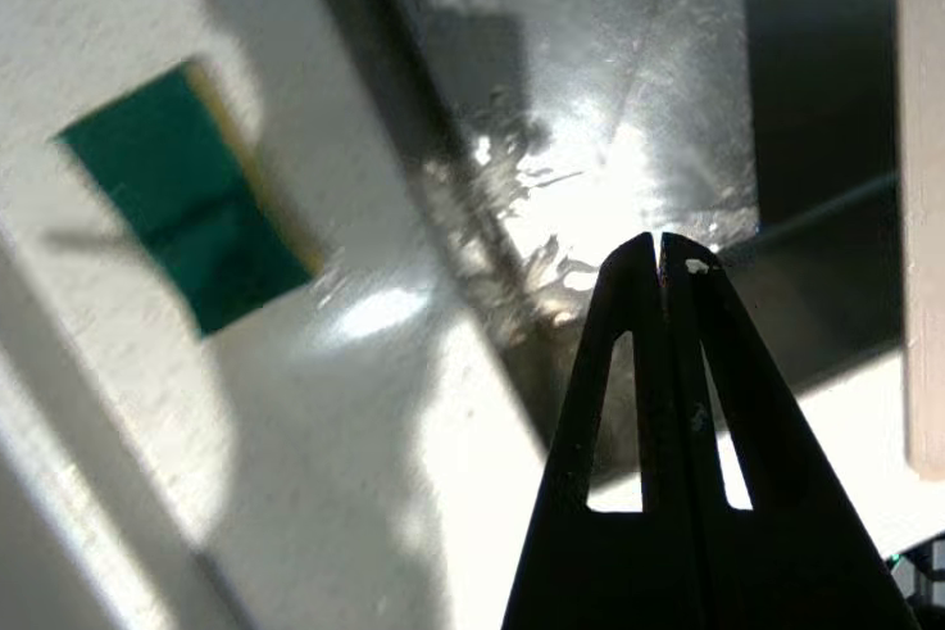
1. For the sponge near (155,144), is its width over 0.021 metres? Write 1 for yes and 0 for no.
1
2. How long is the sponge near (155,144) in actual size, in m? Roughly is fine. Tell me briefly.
In the real world, the longest dimension of the sponge near (155,144) is about 0.09 metres.
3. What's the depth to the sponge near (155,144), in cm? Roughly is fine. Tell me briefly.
The distance from the camera to the sponge near (155,144) is 32 centimetres.
